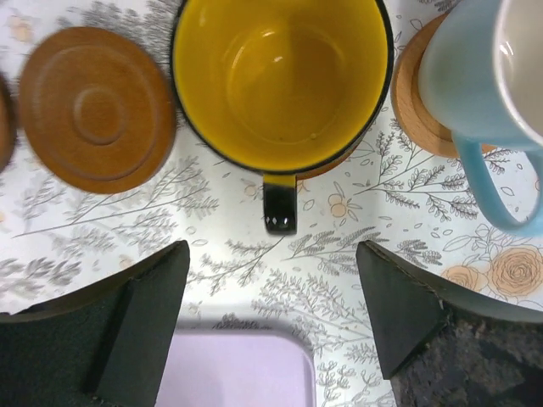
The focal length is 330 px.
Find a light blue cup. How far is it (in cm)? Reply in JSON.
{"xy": [481, 65], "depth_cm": 11.7}
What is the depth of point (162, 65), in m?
0.222
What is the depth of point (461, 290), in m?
0.088
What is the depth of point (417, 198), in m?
0.230
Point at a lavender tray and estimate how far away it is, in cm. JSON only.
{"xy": [221, 368], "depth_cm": 27.2}
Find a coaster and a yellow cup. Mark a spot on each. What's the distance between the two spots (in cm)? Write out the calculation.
Coaster: at (97, 110), depth: about 22.6 cm
Yellow cup: at (282, 80), depth: about 21.1 cm
Gap in the image plane: about 12.7 cm
Depth gap = 22.6 - 21.1 = 1.5 cm
Distance = sqrt(gap in the image plane^2 + depth gap^2) = sqrt(12.7^2 + 1.5^2) = 12.8 cm
